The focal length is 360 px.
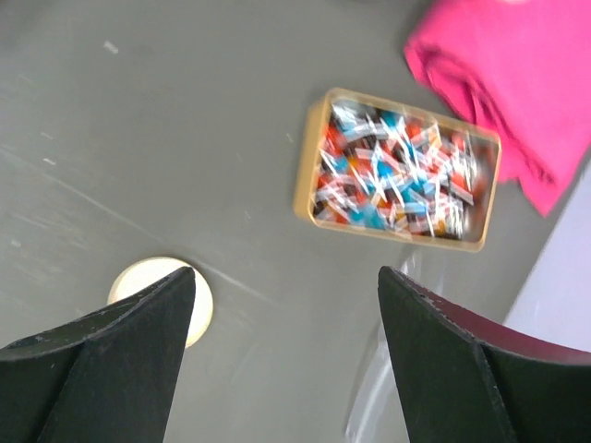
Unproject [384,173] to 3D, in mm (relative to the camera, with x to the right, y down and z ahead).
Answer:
(88, -51, 358)

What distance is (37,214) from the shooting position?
0.965ft

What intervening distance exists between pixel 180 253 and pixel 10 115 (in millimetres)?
171

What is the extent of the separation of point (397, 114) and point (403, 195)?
0.260ft

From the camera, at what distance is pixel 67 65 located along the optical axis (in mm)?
290

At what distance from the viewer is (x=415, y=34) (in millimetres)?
346

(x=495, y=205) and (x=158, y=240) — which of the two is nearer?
(x=158, y=240)

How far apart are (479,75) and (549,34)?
4.43 inches

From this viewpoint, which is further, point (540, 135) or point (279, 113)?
point (540, 135)

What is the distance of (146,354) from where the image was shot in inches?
3.90

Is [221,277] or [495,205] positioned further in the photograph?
[495,205]

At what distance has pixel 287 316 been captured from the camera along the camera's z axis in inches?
14.37

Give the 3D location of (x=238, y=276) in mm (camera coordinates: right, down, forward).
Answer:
(-54, 50, 347)

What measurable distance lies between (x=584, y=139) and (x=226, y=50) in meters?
0.394

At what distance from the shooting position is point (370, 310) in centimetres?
39.1

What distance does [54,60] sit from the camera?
28.8 cm

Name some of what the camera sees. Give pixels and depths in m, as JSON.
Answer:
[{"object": "cream lid", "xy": [138, 277], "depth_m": 0.316}]

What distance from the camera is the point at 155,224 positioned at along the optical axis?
12.64 inches
